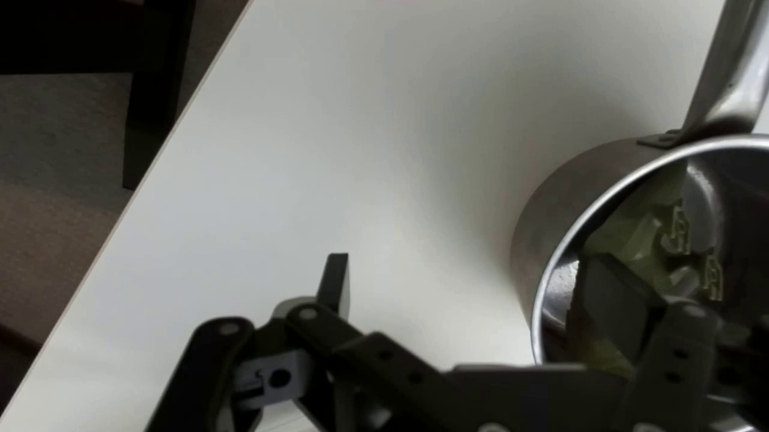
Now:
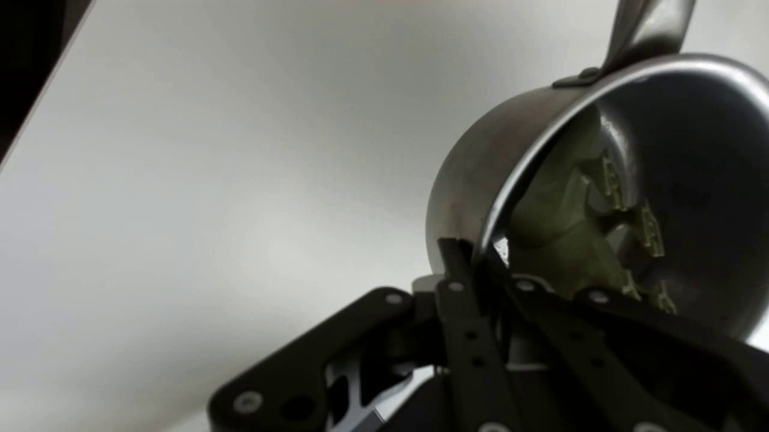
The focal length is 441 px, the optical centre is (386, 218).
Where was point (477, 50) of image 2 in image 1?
[628, 44]
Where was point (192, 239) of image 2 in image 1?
[315, 234]
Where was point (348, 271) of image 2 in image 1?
[465, 277]
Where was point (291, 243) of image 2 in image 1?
[409, 244]
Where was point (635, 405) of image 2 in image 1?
on the gripper
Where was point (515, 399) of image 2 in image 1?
on the gripper
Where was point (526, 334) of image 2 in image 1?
on the gripper
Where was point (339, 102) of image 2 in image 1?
[472, 100]
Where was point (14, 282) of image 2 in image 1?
[157, 264]
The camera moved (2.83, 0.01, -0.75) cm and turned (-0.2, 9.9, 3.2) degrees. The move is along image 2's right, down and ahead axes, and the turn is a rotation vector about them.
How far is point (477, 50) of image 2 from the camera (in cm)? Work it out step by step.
Match in image 1: (628, 44)
Lens distortion: small
Corrected for the turn = (628, 44) rotated by (0.2, -9.9, -3.2) degrees = (528, 45)
Disparity in x = 528 − 477 = 51 px
Pixels from centre = 528 − 386 = 142 px
Depth = (focal length × move right − pixels from centre × move ahead) ÷ disparity = (441 × 2.83 − 142 × (-0.75)) ÷ 51 = (1248.03 − (-106.5)) ÷ 51 = 1354.53 ÷ 51 = 26.6 cm
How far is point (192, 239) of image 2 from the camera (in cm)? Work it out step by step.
Match in image 1: (315, 234)
Lens distortion: small
Corrected for the turn = (315, 234) rotated by (0.2, -9.9, -3.2) degrees = (235, 239)
Disparity in x = 235 − 192 = 43 px
Pixels from centre = 235 − 386 = -151 px
Depth = (focal length × move right − pixels from centre × move ahead) ÷ disparity = (441 × 2.83 − (-151) × (-0.75)) ÷ 43 = (1248.03 − 113.25) ÷ 43 = 1134.78 ÷ 43 = 26.4 cm
